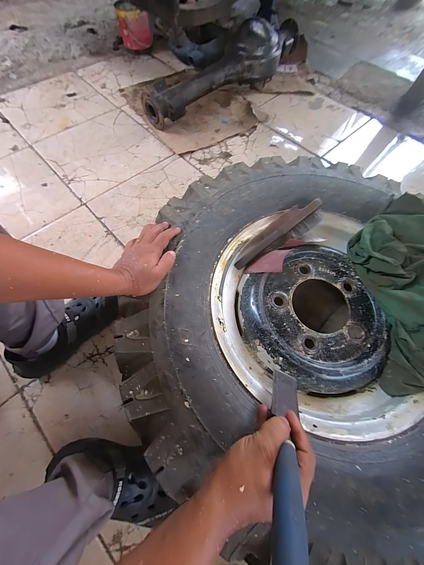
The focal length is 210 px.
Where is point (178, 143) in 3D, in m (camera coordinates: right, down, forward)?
(-0.138, -0.568, 0.858)

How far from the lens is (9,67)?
3.554 feet

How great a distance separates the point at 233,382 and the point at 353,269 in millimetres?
353

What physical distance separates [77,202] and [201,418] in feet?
2.529

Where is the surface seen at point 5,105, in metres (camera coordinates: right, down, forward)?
(-0.903, -0.776, 0.923)

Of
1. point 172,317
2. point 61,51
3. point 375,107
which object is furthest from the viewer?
point 61,51

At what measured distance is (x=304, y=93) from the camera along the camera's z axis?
1037 mm

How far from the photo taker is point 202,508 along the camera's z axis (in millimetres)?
200

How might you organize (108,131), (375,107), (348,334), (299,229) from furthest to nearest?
(375,107) > (108,131) > (299,229) > (348,334)

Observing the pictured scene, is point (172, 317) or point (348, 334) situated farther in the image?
point (348, 334)

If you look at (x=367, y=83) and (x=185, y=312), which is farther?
(x=367, y=83)

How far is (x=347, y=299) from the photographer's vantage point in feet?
1.426

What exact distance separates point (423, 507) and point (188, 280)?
44.3 centimetres

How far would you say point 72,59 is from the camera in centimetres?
108.2

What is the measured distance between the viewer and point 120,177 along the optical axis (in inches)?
30.54

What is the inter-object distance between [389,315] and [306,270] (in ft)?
0.552

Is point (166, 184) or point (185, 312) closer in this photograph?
point (185, 312)

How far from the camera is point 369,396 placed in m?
0.387

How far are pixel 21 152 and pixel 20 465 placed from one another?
1.021 metres

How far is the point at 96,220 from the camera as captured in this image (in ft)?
2.272

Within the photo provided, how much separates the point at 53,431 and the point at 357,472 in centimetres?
57.2

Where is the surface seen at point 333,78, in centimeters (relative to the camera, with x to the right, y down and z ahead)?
(64.3, -108.1, 111.6)

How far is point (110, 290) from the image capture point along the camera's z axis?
1.065 ft
